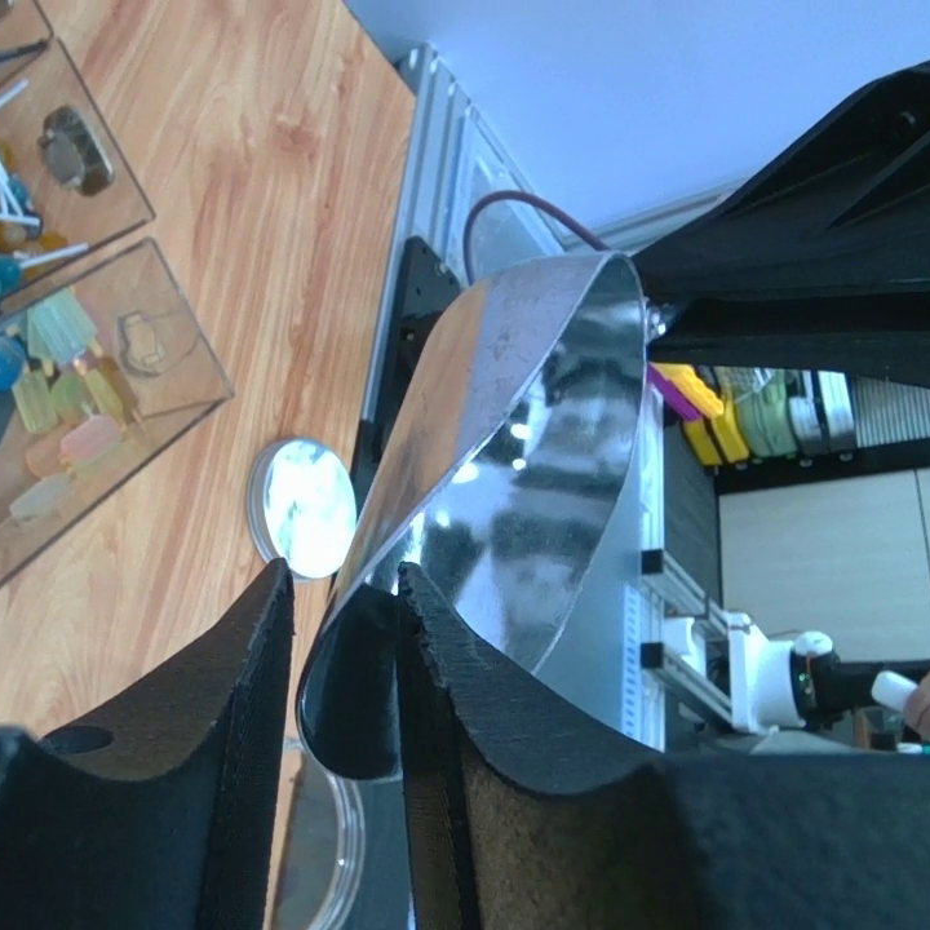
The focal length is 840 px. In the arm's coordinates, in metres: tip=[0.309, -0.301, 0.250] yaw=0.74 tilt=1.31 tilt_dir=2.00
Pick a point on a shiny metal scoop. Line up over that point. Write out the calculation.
Shiny metal scoop: at (532, 521)
Spot straight below the gripper: (342, 579)
Gap right in the picture ~ 0.049 m
Gap up in the picture ~ 0.019 m
Picture right, in the arm's axes = (cos(yaw), sin(yaw)) = (cos(0.74), sin(0.74)) = (0.738, 0.674)
Picture up, in the arm's axes = (-sin(yaw), cos(yaw)) = (-0.674, 0.738)
Move = gap right * picture right + gap up * picture up = 0.049 * (0.738, 0.674) + 0.019 * (-0.674, 0.738) = (0.023, 0.047) m
Target = tip + move = (0.309, -0.301) + (0.023, 0.047) = (0.332, -0.254) m
Length of the move = sqrt(0.023**2 + 0.047**2) = 0.052 m
Already lined up (within 0.02 m)? 0.052 >= 0.02, so no
